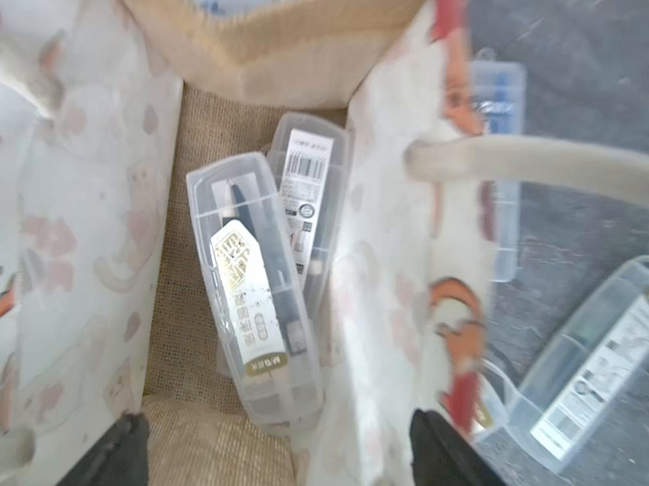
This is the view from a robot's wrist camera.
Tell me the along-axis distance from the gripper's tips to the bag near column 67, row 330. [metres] 0.062 m ahead.
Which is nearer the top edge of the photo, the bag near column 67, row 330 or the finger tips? The bag near column 67, row 330 is closer to the top edge than the finger tips.
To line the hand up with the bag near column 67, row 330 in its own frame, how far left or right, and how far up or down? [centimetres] It's 9.1 cm to the left and 2.6 cm down in the gripper's frame.
